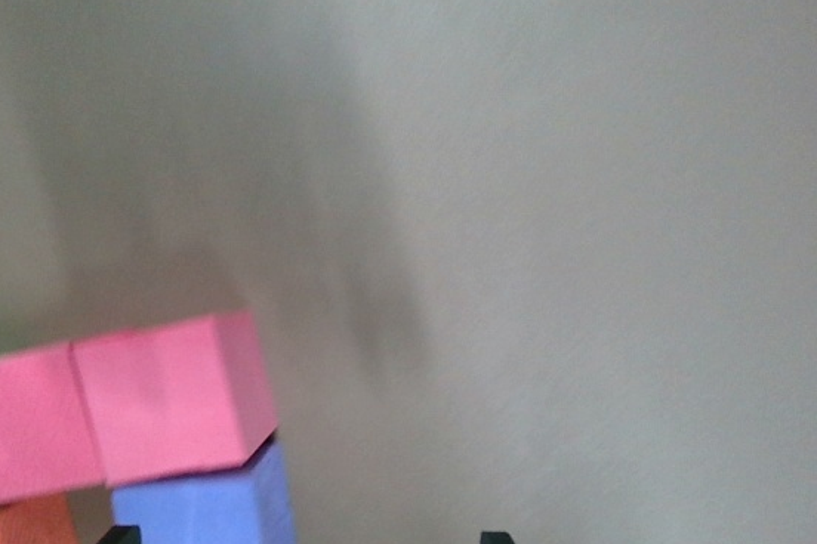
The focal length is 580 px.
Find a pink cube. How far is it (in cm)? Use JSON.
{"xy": [181, 402], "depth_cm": 22.6}
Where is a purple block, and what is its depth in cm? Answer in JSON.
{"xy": [219, 528], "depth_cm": 23.1}
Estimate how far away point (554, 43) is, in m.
0.25
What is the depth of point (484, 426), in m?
0.27
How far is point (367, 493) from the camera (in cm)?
28.3
